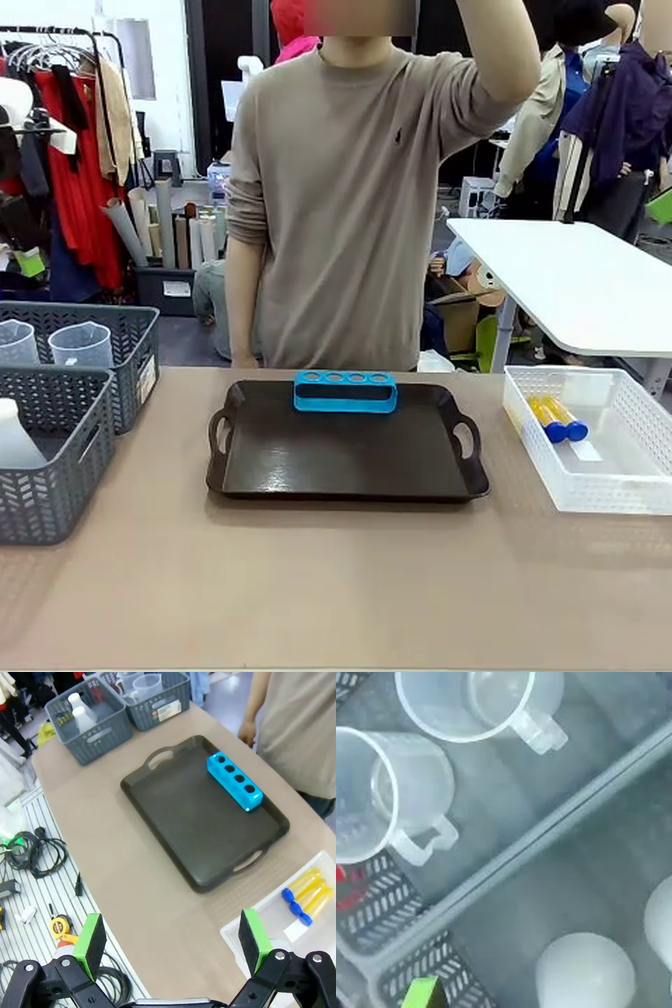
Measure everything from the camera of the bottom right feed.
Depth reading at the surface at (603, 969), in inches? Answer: 16.3
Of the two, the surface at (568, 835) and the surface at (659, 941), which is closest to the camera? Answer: surface at (659, 941)
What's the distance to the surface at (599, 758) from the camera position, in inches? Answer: 16.8
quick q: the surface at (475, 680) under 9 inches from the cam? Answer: Nope
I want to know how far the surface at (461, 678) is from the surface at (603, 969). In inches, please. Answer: 10.4
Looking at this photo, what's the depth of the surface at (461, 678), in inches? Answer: 17.5
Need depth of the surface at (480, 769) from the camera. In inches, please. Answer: 18.0
